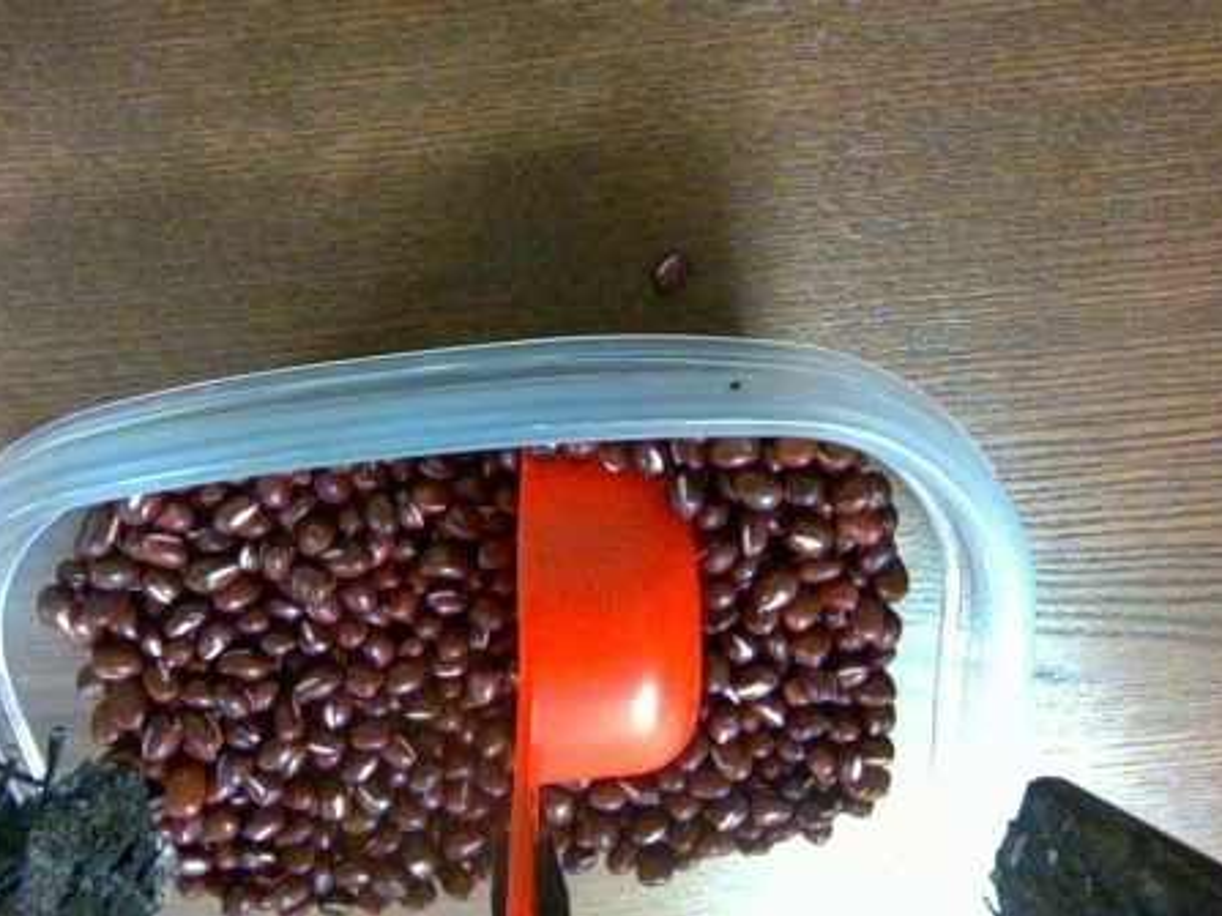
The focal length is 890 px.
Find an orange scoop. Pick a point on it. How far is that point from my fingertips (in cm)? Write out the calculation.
Where the fingertips would meet: at (588, 815), depth ≈ 9.5 cm
Orange scoop: at (608, 545), depth ≈ 13.8 cm
Ahead = object depth - fingertip depth = 13.8 - 9.5 = 4.3 cm
Right of the fingertips ≈ 0.3 cm
Down from the fingertips ≈ -2.6 cm
Total distance = √(ahead² + right² + down²) = √(4.3² + 0.3² + (-2.6)²) = 5.0 cm
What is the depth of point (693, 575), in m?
0.143
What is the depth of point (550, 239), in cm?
17.5
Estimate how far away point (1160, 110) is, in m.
0.169
